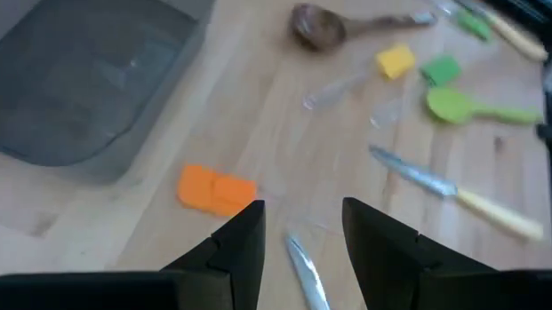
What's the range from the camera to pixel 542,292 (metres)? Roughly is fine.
0.04 metres
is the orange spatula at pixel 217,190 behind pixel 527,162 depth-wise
No
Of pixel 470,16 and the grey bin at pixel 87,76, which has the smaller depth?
The grey bin at pixel 87,76
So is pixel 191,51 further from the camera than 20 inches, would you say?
No
